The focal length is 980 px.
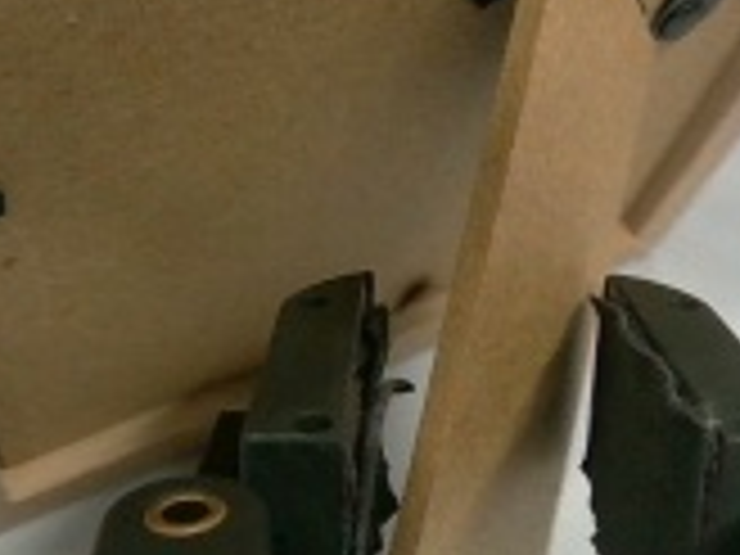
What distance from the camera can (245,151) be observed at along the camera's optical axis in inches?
3.44

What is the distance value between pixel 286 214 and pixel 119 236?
1.8 centimetres

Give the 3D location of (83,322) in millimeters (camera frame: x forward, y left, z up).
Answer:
(93, 27, -4)

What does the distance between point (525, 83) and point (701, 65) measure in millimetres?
64

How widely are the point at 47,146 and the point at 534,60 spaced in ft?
0.123

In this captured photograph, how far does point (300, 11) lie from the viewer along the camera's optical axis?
0.078m

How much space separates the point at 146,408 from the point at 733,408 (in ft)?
0.221

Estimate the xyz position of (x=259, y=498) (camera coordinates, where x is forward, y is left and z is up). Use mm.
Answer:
(68, 8, -15)

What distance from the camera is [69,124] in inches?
2.94

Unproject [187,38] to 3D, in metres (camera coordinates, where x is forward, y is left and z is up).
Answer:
(0.074, 0.014, 0.018)

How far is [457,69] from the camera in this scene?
0.307 ft

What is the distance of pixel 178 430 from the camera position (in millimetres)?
116

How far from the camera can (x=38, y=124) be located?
7.3 centimetres

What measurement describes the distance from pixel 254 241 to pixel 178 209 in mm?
12

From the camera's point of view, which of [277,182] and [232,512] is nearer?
[232,512]

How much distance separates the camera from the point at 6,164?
0.074 meters

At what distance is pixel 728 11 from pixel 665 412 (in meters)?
0.060

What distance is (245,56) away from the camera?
0.079 metres

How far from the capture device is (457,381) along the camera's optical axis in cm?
7.3
